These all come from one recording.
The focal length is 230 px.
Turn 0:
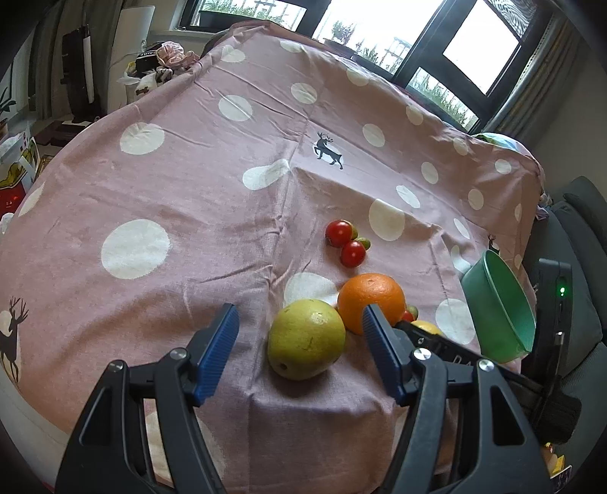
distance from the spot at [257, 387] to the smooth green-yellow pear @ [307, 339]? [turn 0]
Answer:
About 4.5 centimetres apart.
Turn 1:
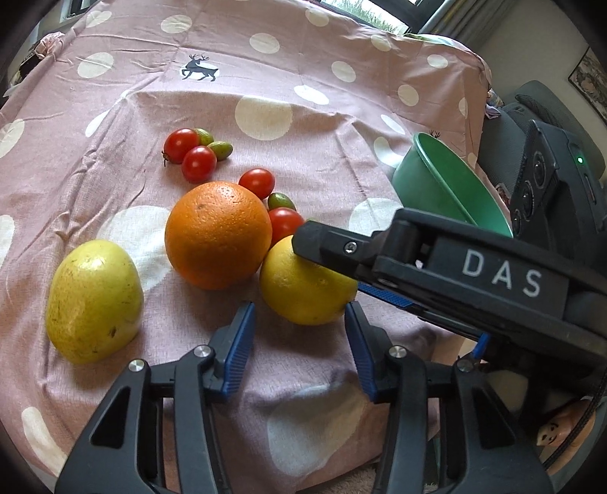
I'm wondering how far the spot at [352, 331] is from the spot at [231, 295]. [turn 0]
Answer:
Estimated: 11.5 centimetres.
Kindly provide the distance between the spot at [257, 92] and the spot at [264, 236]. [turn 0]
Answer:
36.5 centimetres
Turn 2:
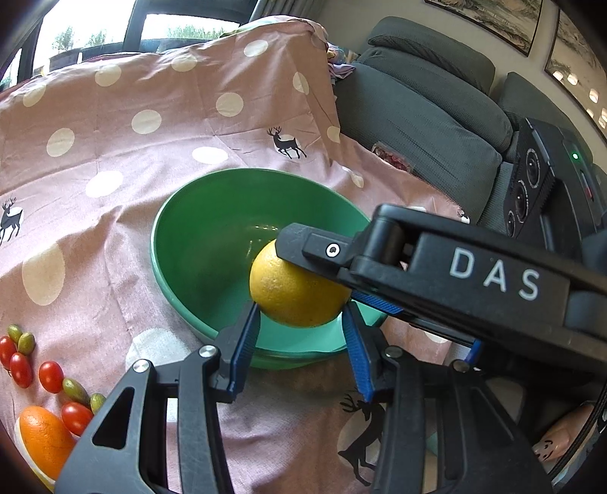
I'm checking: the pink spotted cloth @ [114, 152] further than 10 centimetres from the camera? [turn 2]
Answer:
Yes.
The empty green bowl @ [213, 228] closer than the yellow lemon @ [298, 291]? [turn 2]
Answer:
No.
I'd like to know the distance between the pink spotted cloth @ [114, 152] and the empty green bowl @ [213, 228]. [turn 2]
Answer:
Roughly 29.9 centimetres in a straight line.
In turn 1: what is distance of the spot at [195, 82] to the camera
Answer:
Around 23.8 centimetres.
